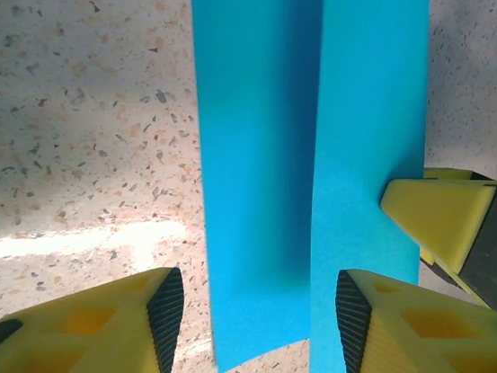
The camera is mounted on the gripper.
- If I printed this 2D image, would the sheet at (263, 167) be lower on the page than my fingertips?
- No.
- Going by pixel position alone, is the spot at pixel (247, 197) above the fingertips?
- Yes.
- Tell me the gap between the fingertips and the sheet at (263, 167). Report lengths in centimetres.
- 7 cm.
